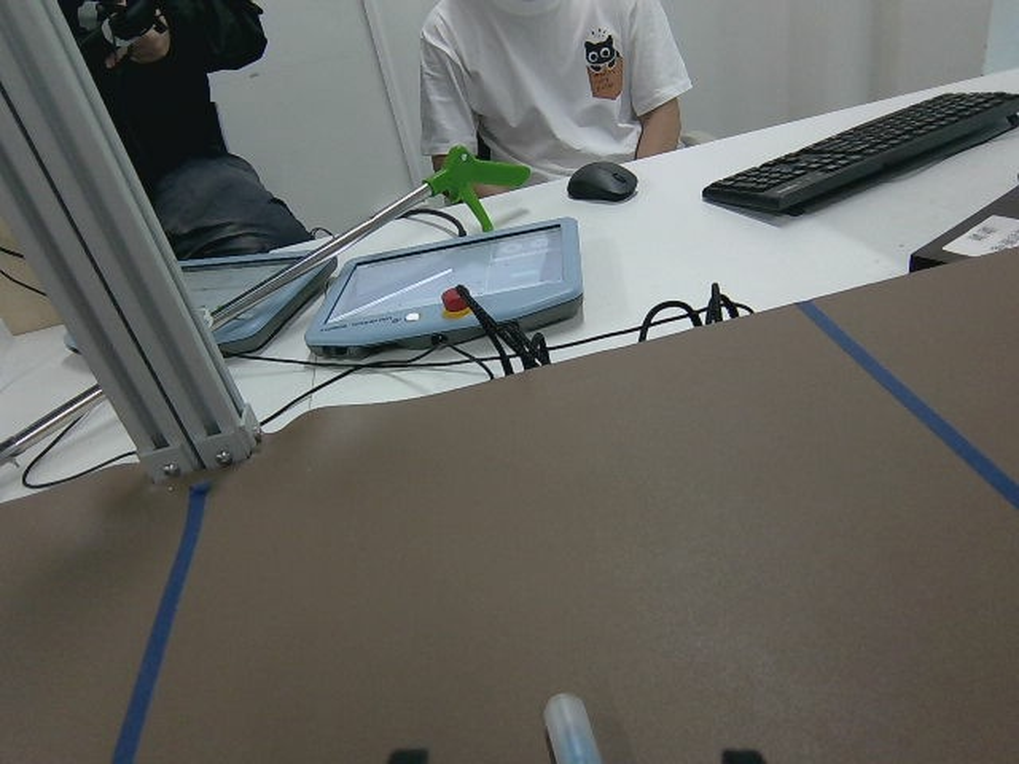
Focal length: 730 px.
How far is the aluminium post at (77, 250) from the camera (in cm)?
37.1
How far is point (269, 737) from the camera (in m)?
0.299
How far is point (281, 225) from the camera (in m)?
1.206
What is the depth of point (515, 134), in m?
1.516
